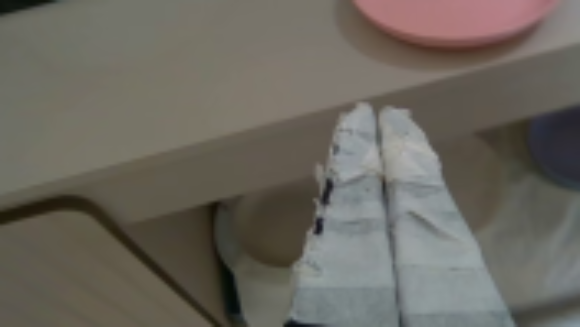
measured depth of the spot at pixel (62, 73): 47.9 cm
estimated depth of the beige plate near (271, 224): 81.2 cm
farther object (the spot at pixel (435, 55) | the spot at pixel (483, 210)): the spot at pixel (483, 210)
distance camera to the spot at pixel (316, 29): 44.3 cm
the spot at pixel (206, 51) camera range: 45.5 cm
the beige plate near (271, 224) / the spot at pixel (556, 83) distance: 52.6 cm
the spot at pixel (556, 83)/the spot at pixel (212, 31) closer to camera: the spot at pixel (556, 83)
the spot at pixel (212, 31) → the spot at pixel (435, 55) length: 22.3 cm
